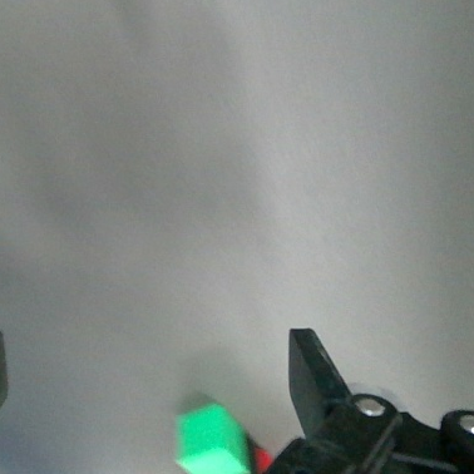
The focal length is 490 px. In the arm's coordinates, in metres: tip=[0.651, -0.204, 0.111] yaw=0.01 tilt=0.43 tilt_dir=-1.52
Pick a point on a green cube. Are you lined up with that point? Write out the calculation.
Green cube: at (213, 445)
Where the gripper would land: (155, 191)
Error right in the picture ≈ 0.032 m
Error up in the picture ≈ -0.191 m
Picture right, in the arm's axes = (cos(yaw), sin(yaw)) = (cos(0.01), sin(0.01)) = (1.000, 0.010)
Picture up, in the arm's axes = (-sin(yaw), cos(yaw)) = (-0.010, 1.000)
Move = error right × picture right + error up × picture up = 0.032 × (1.000, 0.010) + (-0.191) × (-0.010, 1.000) = (0.034, -0.191) m
Target = tip + move = (0.651, -0.204) + (0.034, -0.191) = (0.685, -0.395) m
Distance to move = √(0.034² + (-0.191)²) = 0.194 m
Lined up (within 0.02 m)? 0.194 ≥ 0.02, so no
